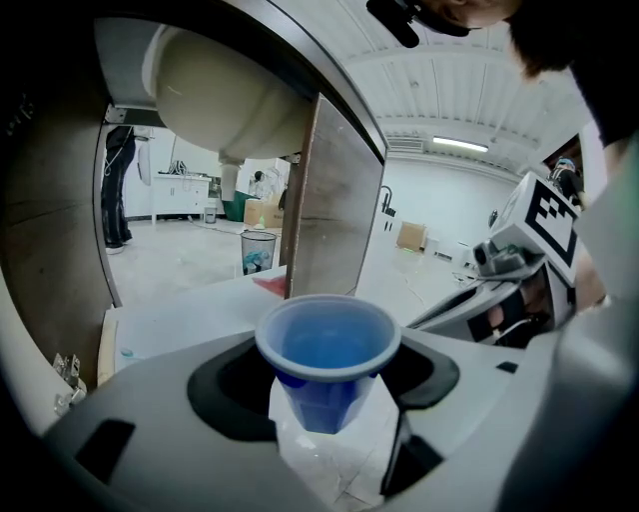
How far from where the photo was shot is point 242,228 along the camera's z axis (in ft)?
7.596

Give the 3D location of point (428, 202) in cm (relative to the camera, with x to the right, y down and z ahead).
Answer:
(295.3, -146.5, 355.4)

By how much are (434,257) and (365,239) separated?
12.412 feet

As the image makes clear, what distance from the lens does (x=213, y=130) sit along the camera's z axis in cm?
21.2

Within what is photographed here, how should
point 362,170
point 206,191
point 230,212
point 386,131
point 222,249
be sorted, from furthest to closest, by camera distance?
point 386,131 > point 230,212 > point 206,191 > point 222,249 > point 362,170

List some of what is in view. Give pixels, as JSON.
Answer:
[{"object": "sink basin", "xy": [225, 95]}]

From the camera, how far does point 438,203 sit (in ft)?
11.163

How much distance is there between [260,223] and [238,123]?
2.504 meters

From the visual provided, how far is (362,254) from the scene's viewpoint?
1.743ft

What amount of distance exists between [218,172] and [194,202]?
114.1cm

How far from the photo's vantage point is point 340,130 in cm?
22.6

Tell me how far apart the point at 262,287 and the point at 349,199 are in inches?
14.17

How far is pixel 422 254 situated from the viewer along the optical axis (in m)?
3.231

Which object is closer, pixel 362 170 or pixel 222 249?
pixel 362 170

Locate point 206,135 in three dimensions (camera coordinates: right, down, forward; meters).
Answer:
(-0.246, -0.255, 0.223)

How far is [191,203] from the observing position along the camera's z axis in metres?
2.072

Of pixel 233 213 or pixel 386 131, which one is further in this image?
pixel 386 131

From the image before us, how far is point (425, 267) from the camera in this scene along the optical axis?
6.653 feet
